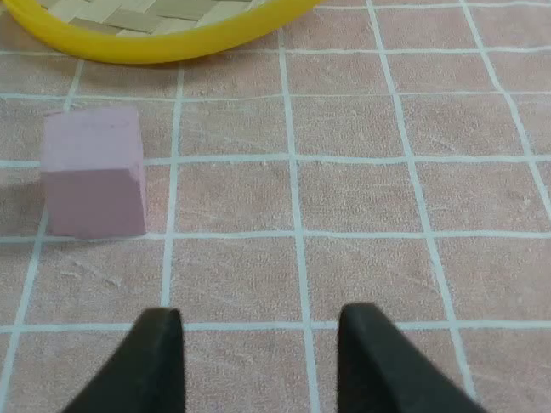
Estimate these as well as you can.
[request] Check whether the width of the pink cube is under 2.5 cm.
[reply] no
